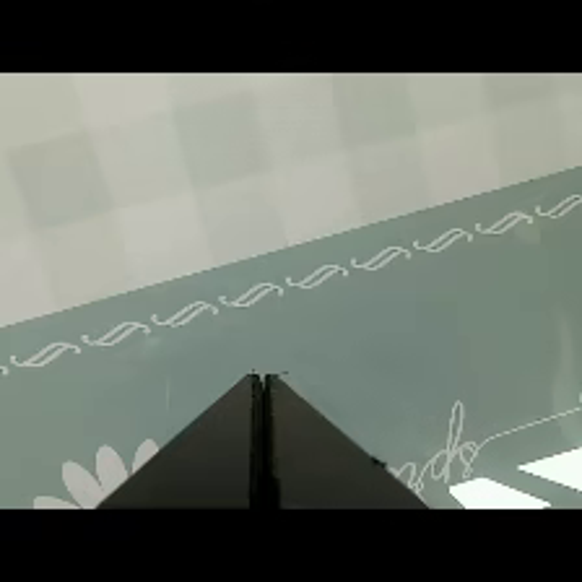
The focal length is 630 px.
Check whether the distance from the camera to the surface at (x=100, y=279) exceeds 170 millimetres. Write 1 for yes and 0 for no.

1

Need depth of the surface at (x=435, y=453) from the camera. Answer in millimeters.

approx. 342 millimetres

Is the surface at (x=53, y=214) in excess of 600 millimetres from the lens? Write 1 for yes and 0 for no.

0

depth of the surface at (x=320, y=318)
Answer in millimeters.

approx. 322 millimetres

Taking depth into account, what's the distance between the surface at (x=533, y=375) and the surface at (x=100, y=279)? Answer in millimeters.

approx. 238 millimetres

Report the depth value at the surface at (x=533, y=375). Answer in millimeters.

approx. 346 millimetres

